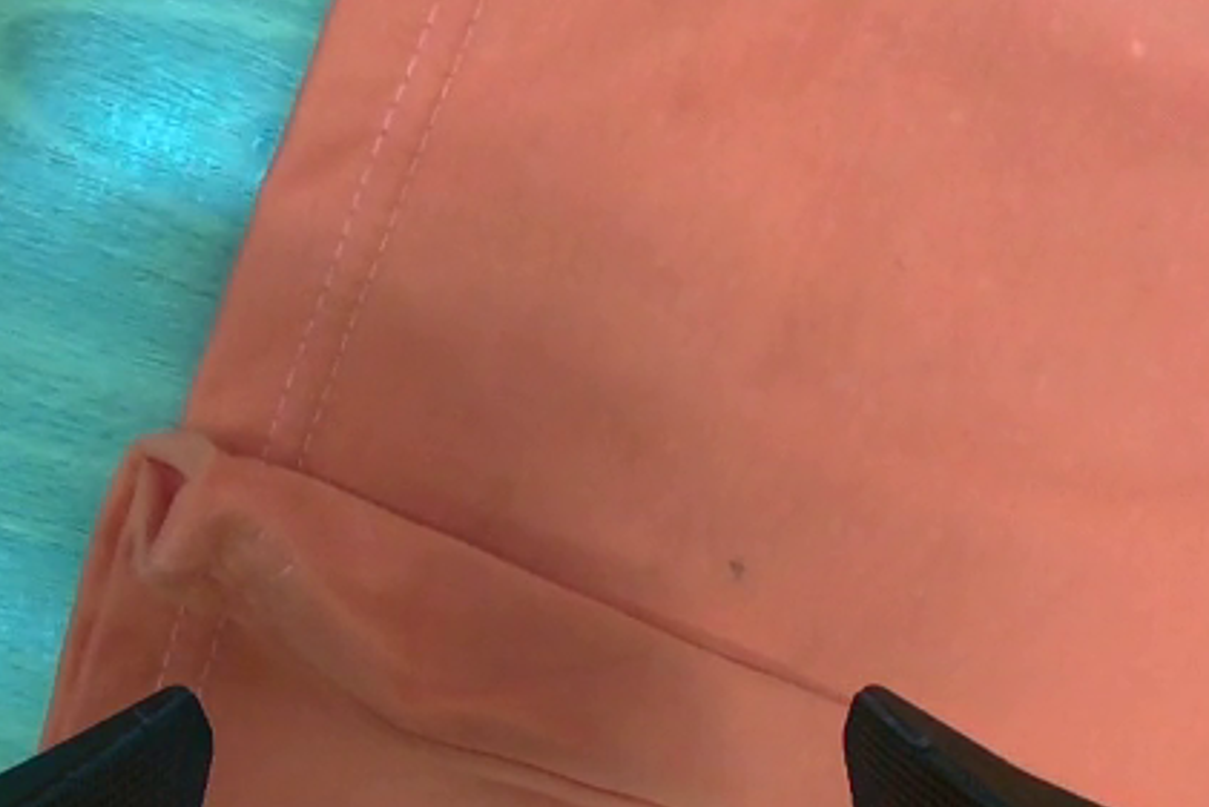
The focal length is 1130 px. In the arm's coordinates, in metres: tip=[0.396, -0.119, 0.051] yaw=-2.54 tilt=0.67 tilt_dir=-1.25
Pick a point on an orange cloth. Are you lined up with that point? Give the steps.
Orange cloth: at (799, 288)
Going straight down, the gripper lands at: (482, 642)
Gap right in the image ~ 0.052 m
Gap up in the image ~ 0.056 m
Image right, in the arm's axes = (cos(yaw), sin(yaw)) = (cos(-2.54), sin(-2.54)) = (-0.824, -0.566)
Image up, in the arm's axes = (-sin(yaw), cos(yaw)) = (0.566, -0.824)
Move = gap right * image right + gap up * image up = 0.052 * (-0.824, -0.566) + 0.056 * (0.566, -0.824) = (-0.011, -0.076) m
Goal = tip + move = (0.396, -0.119) + (-0.011, -0.076) = (0.385, -0.195) m
Distance to move = sqrt((-0.011)**2 + (-0.076)**2) = 0.077 m
Lined up (within 0.02 m)? 0.077 >= 0.02, so no
